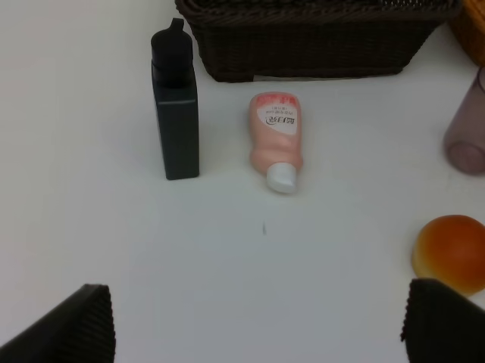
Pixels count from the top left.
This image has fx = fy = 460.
To aim directly at the dark basket at column 250, row 39, the end effector must shift, in its own camera frame, up.
The gripper is lined up with the bottle at column 174, row 82 once it moves six centimetres left and one centimetre up.
The fingertips would come level with the dark basket at column 250, row 39 after a forward move of thirty-nine centimetres.
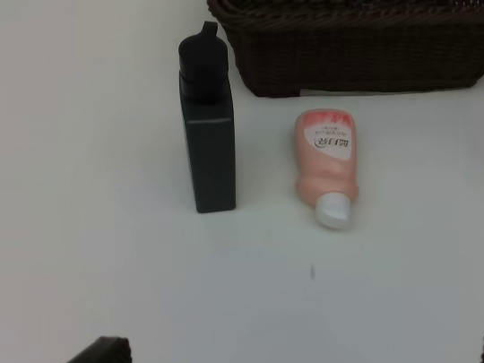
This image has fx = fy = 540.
To aim directly at the bottle at column 203, row 66, the end effector must shift, in its own camera frame, up.
The fingertips would come level with the bottle at column 203, row 66 after a forward move of twenty-six centimetres.
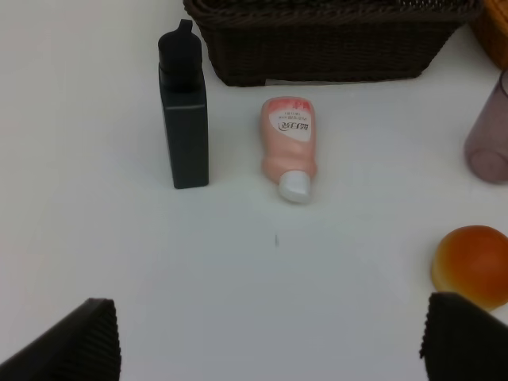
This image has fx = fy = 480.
To aim directly at the dark brown basket at column 262, row 41, the end effector must shift, in its own camera frame, up.
The fingertips would come level with the dark brown basket at column 262, row 41 after a forward move of thirty-nine centimetres.
